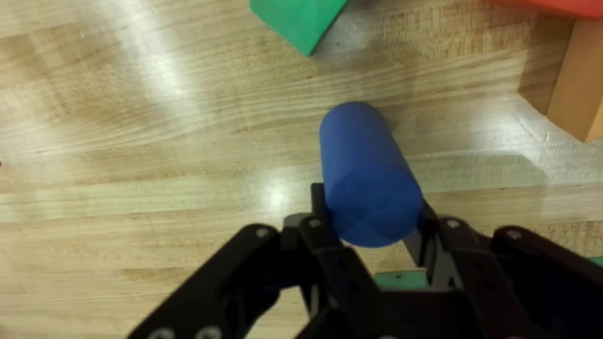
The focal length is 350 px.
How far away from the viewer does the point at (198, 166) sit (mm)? Approximately 232 mm.
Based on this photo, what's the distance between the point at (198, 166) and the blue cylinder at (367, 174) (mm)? Approximately 136 mm.
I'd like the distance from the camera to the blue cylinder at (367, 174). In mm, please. Approximately 134 mm.
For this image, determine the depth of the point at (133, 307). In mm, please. Approximately 308 mm.
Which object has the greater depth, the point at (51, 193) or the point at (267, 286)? The point at (51, 193).
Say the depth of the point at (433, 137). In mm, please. Approximately 197 mm.
